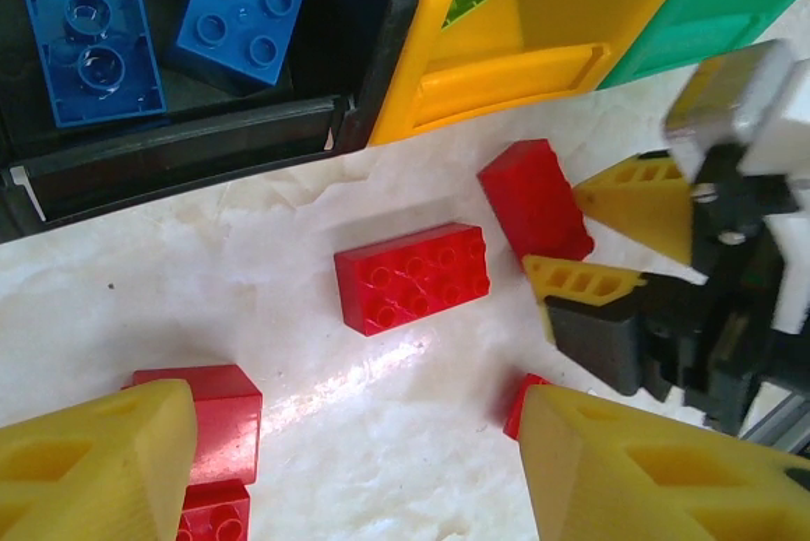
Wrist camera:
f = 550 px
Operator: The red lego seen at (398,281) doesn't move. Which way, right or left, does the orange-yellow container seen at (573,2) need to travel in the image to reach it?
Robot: left
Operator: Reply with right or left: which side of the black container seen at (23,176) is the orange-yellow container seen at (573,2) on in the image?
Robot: right
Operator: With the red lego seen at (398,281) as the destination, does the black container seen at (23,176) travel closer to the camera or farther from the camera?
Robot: farther
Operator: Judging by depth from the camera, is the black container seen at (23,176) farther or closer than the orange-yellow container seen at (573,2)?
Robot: closer
